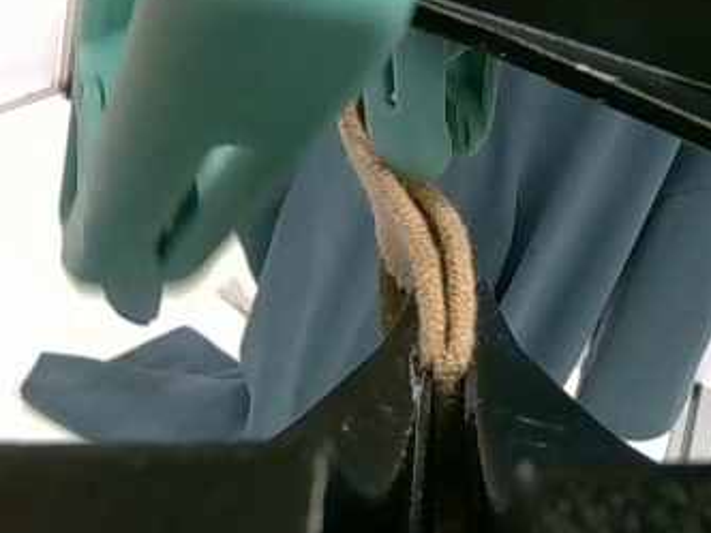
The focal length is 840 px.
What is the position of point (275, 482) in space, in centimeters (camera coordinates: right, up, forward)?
(-0.3, -0.8, 3.5)

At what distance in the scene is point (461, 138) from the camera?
5.17 inches

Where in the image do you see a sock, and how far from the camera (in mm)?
[427,245], 121 mm

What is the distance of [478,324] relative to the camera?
4.74 inches

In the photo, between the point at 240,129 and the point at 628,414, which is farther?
the point at 628,414

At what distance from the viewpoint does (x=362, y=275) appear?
48.8 centimetres

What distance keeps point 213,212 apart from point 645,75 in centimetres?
5.3

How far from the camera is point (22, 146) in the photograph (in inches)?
32.72

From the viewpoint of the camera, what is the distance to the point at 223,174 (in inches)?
3.05

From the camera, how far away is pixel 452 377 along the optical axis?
0.100 m

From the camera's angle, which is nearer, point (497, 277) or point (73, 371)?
point (497, 277)

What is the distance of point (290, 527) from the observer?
34 mm

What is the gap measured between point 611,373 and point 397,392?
1.375ft

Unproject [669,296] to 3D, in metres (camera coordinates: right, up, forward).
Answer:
(0.175, -0.017, 0.453)

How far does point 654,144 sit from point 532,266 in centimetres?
9.8

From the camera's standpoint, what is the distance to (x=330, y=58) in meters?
0.063

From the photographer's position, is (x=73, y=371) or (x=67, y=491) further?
(x=73, y=371)

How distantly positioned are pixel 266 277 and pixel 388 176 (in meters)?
0.358
